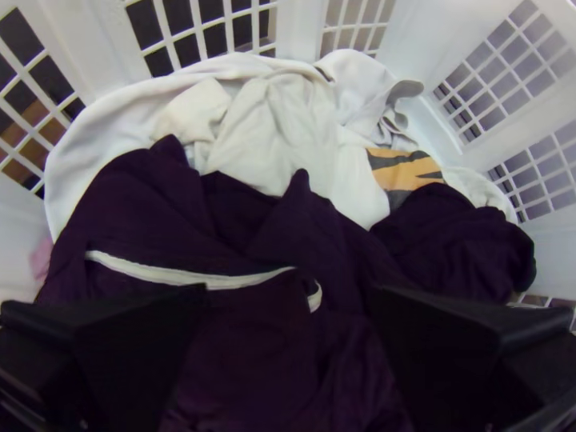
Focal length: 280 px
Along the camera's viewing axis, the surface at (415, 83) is 24.6 centimeters out.
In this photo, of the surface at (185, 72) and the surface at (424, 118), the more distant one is the surface at (424, 118).
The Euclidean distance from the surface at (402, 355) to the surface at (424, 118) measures 31.1 centimeters.
